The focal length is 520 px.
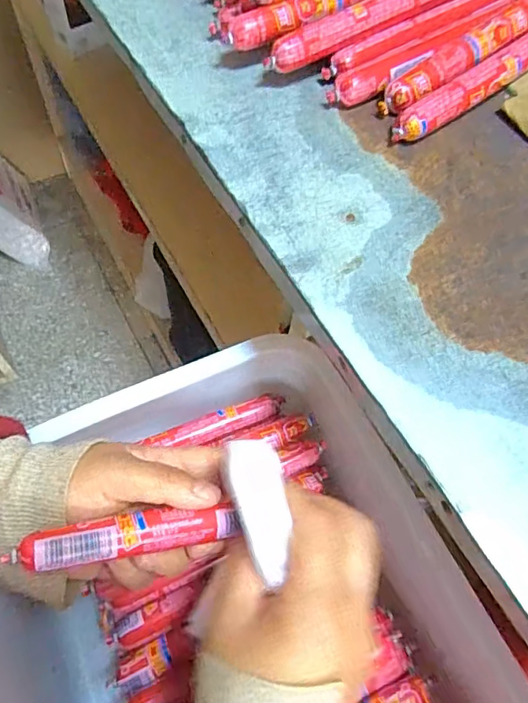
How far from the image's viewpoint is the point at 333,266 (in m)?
0.261

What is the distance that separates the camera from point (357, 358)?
24.0 cm

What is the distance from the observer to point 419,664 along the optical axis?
1.072ft

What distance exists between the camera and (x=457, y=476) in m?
0.219

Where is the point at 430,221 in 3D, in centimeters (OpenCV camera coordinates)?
(8.9, -7.0, 28.1)

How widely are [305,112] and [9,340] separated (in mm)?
986

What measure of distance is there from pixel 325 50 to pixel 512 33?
0.122 m

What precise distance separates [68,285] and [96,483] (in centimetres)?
103.8

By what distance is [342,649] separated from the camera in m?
0.210

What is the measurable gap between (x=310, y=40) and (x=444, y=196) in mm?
123

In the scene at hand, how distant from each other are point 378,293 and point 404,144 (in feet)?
0.361

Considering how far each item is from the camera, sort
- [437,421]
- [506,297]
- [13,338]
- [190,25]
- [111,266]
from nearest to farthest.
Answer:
[437,421]
[506,297]
[190,25]
[13,338]
[111,266]

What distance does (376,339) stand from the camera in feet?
0.800

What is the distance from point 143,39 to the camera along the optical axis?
1.101ft

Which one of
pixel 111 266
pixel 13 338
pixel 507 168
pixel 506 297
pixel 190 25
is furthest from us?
pixel 111 266

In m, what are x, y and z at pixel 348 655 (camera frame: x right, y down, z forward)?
(0.033, 0.119, 0.213)

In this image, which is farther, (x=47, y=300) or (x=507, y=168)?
(x=47, y=300)

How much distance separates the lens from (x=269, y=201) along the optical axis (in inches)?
10.94

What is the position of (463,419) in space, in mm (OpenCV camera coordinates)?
(85, 29, 229)

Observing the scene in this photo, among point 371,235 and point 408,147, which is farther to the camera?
point 408,147

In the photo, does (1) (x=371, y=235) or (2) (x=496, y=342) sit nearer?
(2) (x=496, y=342)

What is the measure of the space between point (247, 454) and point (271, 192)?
14.0cm

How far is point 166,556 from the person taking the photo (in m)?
0.271
